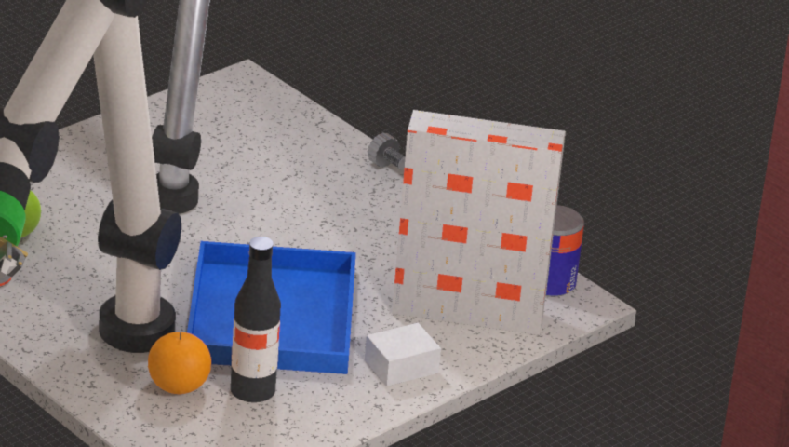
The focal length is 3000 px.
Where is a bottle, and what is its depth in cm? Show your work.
Location: (256, 328)
Endpoints: (233, 318), (279, 320)
Size in the image = √((279 − 233)² + (320 − 318)²) = 46 px
Real size ≈ 5.9 cm
Distance from the camera = focal length × real size / size in the image = 3000 × 5.9 / 46 = 384.8 cm
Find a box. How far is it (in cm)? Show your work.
Location: (402, 354)
Endpoints: (367, 363), (437, 345)
Size in the image = √((437 − 367)² + (363 − 345)²) = 72 px
Real size ≈ 9.6 cm
Distance from the camera = focal length × real size / size in the image = 3000 × 9.6 / 72 = 400.0 cm
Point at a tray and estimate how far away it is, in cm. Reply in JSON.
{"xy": [302, 296], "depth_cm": 413.5}
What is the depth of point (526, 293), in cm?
406.9
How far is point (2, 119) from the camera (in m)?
3.633
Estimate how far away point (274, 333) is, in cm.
388.2
